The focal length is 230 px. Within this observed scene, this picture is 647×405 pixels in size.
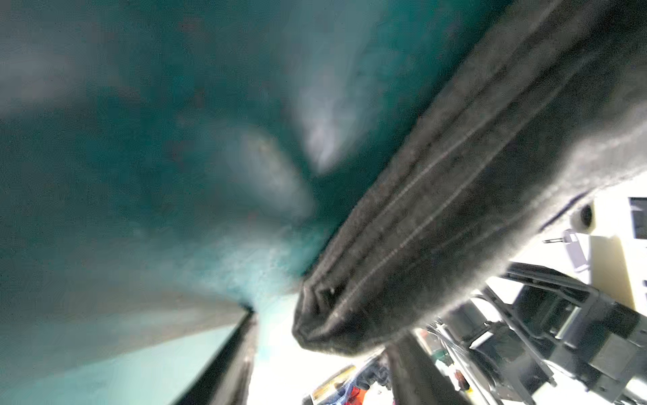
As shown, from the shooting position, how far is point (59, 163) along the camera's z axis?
3.0 centimetres

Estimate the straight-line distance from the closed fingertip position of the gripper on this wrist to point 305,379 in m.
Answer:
0.237

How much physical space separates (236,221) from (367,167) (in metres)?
0.035

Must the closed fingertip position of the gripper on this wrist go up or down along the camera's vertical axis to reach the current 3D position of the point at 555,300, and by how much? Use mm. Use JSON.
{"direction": "down", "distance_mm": 35}

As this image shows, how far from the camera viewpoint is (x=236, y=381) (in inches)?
2.92

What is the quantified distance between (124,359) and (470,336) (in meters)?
0.463

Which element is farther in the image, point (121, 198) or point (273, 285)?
point (273, 285)

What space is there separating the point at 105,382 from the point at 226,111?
96mm

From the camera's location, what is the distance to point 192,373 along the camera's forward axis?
4.06 inches

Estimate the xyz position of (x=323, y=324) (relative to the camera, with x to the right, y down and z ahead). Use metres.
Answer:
(0.001, 0.041, 0.078)

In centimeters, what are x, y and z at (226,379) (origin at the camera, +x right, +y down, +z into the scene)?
(-2.7, 5.0, 6.6)

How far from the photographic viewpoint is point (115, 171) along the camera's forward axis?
0.113ft

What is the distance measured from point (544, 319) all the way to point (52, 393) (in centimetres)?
31.0

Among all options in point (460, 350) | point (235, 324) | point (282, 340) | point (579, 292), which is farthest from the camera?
point (460, 350)

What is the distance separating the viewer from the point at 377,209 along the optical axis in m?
0.067

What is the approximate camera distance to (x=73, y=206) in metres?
0.035

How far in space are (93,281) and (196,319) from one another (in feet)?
0.115

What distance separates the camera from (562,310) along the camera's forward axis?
0.197 metres

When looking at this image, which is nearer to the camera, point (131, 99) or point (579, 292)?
point (131, 99)

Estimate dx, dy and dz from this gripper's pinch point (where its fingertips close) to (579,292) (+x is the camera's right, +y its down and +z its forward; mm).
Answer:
(232, 29, 108)

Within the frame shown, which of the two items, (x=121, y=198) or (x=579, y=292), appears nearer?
(x=121, y=198)

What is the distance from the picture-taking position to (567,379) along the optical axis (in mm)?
187

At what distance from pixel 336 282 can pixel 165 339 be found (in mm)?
58

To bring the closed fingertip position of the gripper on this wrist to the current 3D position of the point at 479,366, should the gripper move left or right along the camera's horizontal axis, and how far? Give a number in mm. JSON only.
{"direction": "right", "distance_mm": 244}

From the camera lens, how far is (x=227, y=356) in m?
0.071

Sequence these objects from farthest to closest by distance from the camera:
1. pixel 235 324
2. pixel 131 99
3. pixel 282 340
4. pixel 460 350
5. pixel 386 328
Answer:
1. pixel 460 350
2. pixel 282 340
3. pixel 235 324
4. pixel 386 328
5. pixel 131 99

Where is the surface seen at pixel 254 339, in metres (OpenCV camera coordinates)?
(-0.027, 0.055, 0.094)
